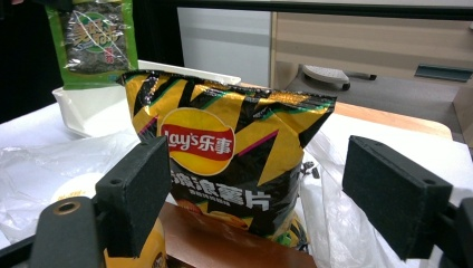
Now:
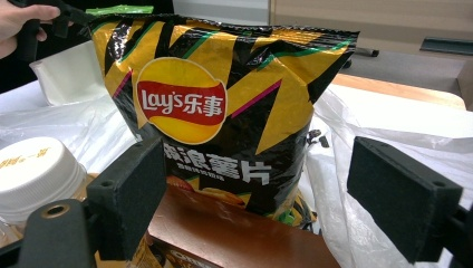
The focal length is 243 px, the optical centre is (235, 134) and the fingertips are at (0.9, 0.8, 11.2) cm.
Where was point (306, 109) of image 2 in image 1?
[297, 153]
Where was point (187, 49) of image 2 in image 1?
[205, 103]
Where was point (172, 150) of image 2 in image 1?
[186, 179]
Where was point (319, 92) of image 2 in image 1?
[308, 139]
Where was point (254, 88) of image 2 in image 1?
[257, 134]
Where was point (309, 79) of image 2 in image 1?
[300, 130]
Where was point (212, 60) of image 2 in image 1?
[224, 112]
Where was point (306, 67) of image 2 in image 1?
[297, 121]
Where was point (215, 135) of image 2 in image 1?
[224, 169]
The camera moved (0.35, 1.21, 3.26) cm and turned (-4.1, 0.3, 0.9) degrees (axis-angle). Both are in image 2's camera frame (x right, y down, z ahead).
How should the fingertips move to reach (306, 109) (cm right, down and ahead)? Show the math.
Match in image 1: (297, 153)
Lens distortion: small
With the camera's turn undone = (297, 153) rotated by (4.1, -0.3, -0.9) degrees = (296, 135)
Parallax in y = 135 - 109 = 26 px
Pixels from centre = 135 - 134 = 1 px
Depth = (focal length * move down - pixels from centre * move ahead) / parallax = (243 * 1.21 - 1 * 3.26) / 26 = (294.03 - 3.26) / 26 = 290.77 / 26 = 11.2 cm
Right of the camera = (x - centre x) * depth / focal length = (306 - 235) * 11.2 / 243 = 3.3 cm
Down from the camera = (y - centre y) * depth / focal length = (109 - 134) * 11.2 / 243 = -1.2 cm
Offset = (right, down, depth) - fingertips = (3.3, -1.2, 11.2) - (0.9, 0.8, 11.2) = (2.4, -2.0, 0.0) cm
Would closing now pinch that exact spot? no
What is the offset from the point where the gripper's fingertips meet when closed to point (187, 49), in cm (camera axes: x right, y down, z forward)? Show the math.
Match in image 1: (205, 103)
Lens distortion: small
With the camera's turn undone = (205, 103) rotated by (4.1, -0.3, -0.9) degrees = (203, 86)
Parallax in y = 86 - 49 = 37 px
Pixels from centre = 86 - 134 = -48 px
Depth = (focal length * move down - pixels from centre * move ahead) / parallax = (243 * 1.21 - (-48) * 3.26) / 37 = (294.03 - (-156.48)) / 37 = 450.51 / 37 = 12.2 cm
Right of the camera = (x - centre x) * depth / focal length = (187 - 235) * 12.2 / 243 = -2.4 cm
Down from the camera = (y - centre y) * depth / focal length = (49 - 134) * 12.2 / 243 = -4.3 cm
Offset = (right, down, depth) - fingertips = (-2.4, -4.3, 12.2) - (0.9, 0.8, 11.2) = (-3.3, -5.1, 1.0) cm
Would closing now pinch that exact spot? no
